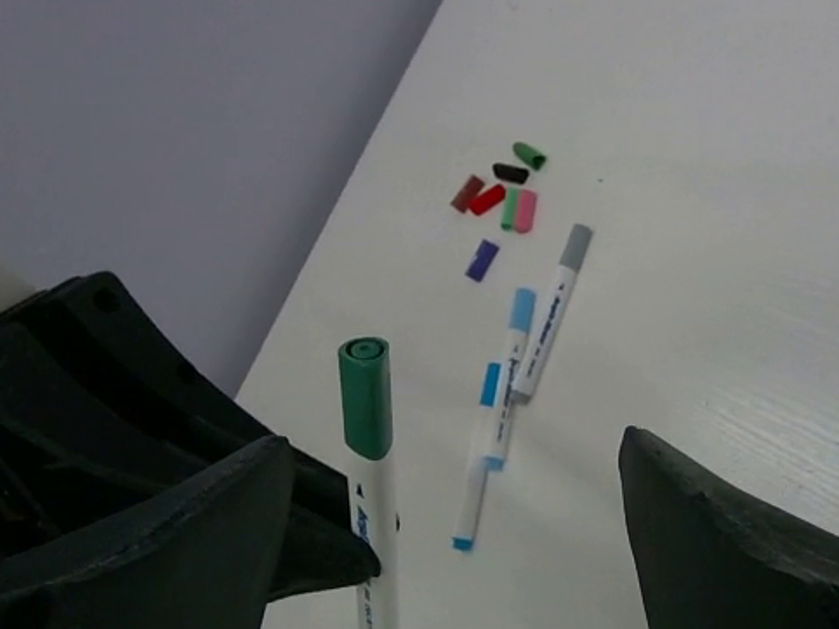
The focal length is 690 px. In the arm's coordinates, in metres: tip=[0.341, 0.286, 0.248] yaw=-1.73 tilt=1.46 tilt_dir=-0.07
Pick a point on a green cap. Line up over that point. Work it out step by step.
Green cap: pixel (362, 357)
Going straight down, the gripper lands at: (806, 600)
Error right in the image ≈ -0.015 m
Error up in the image ≈ 0.022 m
Image right, in the arm's axes = (cos(yaw), sin(yaw)) = (cos(-1.73), sin(-1.73)) = (-0.159, -0.987)
Image up, in the arm's axes = (-sin(yaw), cos(yaw)) = (0.987, -0.159)
Move = error right * image right + error up * image up = -0.015 * (-0.159, -0.987) + 0.022 * (0.987, -0.159) = (0.024, 0.011) m
Goal = tip + move = (0.341, 0.286) + (0.024, 0.011) = (0.365, 0.297) m
Length of the move = sqrt(0.024^2 + 0.011^2) = 0.026 m
Lined up already (within 0.02 m)? 0.026 >= 0.02, so no
